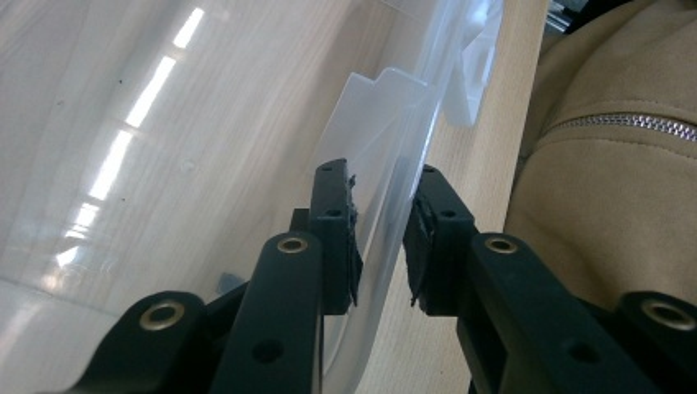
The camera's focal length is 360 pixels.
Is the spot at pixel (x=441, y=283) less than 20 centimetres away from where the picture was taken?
Yes.
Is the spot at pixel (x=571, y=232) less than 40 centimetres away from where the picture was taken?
Yes.
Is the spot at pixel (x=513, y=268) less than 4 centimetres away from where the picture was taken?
No.
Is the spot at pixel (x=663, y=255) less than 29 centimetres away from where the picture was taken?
Yes.
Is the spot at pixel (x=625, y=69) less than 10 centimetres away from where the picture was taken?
No.
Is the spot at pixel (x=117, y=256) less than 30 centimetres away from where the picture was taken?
Yes.
